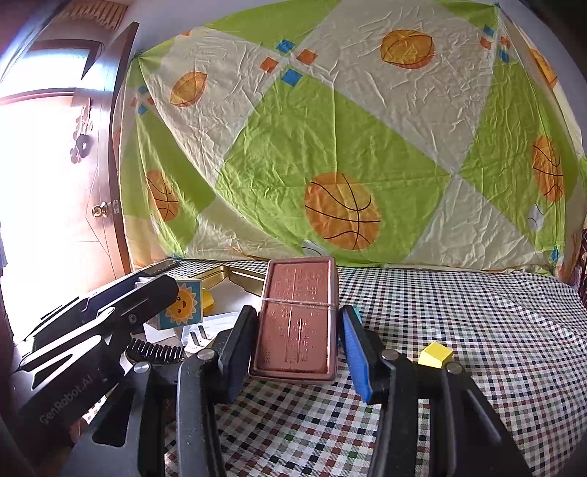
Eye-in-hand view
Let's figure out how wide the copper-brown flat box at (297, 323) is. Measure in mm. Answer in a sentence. The span of the copper-brown flat box at (297, 323) from edge to edge is 41 mm.
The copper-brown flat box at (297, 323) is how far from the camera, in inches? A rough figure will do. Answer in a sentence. The camera is separated from the copper-brown flat box at (297, 323) by 4 in.
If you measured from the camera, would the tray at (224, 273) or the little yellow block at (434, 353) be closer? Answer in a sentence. Looking at the tray at (224, 273) and the little yellow block at (434, 353), what sits nearer the lens is the little yellow block.
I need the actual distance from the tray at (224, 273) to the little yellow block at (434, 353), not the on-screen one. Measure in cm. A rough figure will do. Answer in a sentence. Between the tray at (224, 273) and the little yellow block at (434, 353), the distance is 37 cm.
